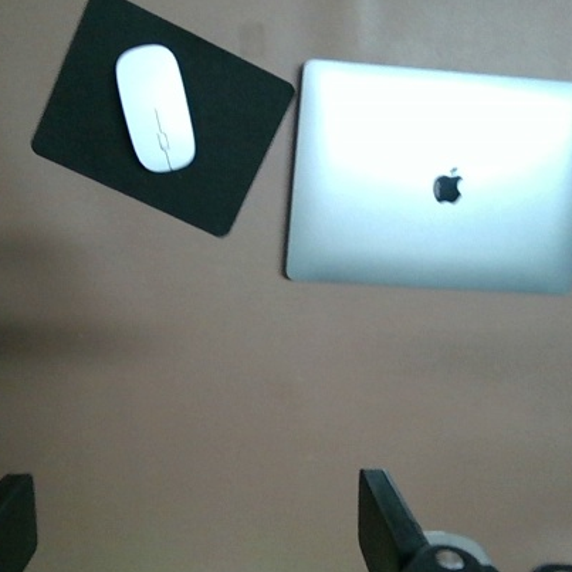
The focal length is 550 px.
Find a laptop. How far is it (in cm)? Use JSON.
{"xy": [439, 178], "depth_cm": 54.0}
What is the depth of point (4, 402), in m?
0.572
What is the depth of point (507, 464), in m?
0.622
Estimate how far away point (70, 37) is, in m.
0.499
